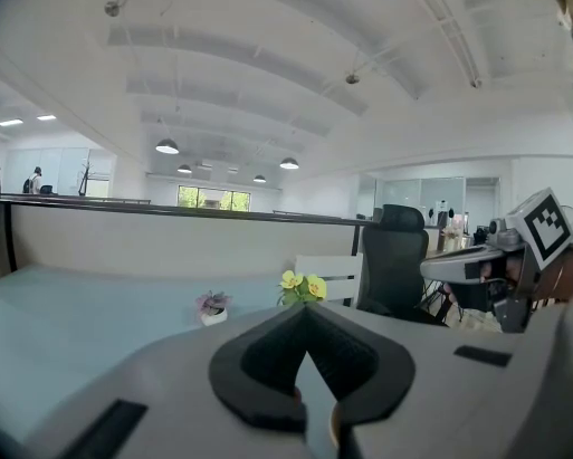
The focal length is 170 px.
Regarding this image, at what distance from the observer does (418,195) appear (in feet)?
12.035

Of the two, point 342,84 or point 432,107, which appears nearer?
point 432,107

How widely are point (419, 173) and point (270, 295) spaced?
15.206 ft

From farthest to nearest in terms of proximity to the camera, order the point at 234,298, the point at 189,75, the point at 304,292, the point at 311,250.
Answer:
1. the point at 189,75
2. the point at 311,250
3. the point at 234,298
4. the point at 304,292

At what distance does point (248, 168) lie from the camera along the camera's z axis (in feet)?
18.006

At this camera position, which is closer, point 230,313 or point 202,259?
point 230,313

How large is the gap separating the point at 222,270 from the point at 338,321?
670 millimetres

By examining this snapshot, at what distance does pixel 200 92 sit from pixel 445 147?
4.983m

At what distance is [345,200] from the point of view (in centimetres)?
410.1

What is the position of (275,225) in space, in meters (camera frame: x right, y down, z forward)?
(-0.050, -0.019, 0.750)

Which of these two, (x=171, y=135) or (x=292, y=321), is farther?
(x=171, y=135)

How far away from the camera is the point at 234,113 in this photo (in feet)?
11.660

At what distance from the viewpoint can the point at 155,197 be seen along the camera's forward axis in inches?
182.96

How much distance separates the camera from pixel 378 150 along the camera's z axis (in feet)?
9.970

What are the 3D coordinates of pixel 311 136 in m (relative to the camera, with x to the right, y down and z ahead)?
(0.675, -2.672, 4.388)

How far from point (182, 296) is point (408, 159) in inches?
141.35

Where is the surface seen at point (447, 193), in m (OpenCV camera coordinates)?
(3.899, -0.817, 3.000)

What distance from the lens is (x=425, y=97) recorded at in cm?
195.5

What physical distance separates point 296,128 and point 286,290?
4.617 metres

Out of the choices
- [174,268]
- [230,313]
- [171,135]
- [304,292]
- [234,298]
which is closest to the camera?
[304,292]

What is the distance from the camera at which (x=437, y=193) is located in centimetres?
322.4

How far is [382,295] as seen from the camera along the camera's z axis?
91.7 centimetres

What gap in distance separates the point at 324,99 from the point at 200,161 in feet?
14.051
